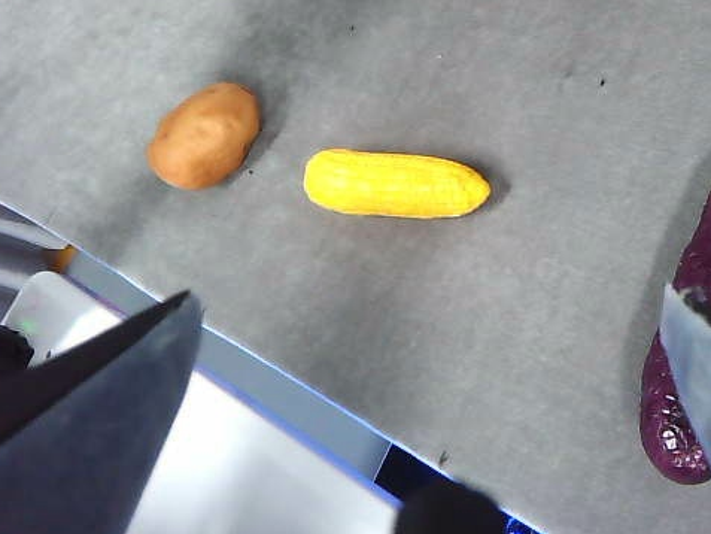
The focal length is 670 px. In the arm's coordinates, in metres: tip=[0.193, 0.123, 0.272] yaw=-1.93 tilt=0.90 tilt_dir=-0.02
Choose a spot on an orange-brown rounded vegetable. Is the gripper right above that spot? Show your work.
Orange-brown rounded vegetable: at (206, 134)
Spot straight below the gripper: (627, 437)
Offset right in the picture ≈ -0.276 m
Offset up in the picture ≈ 0.211 m
Picture right, in the arm's axes = (cos(yaw), sin(yaw)) = (cos(-1.93), sin(-1.93)) = (-0.352, -0.936)
Picture up, in the arm's axes = (-sin(yaw), cos(yaw)) = (0.936, -0.352)
Move = offset right × picture right + offset up × picture up = -0.276 × (-0.352, -0.936) + 0.211 × (0.936, -0.352) = (0.295, 0.184) m
Goal = tip + move = (0.193, 0.123) + (0.295, 0.184) = (0.488, 0.307) m
Distance to move = √(0.295² + 0.184²) = 0.348 m
Lined up (within 0.02 m)? 0.348 ≥ 0.02, so no
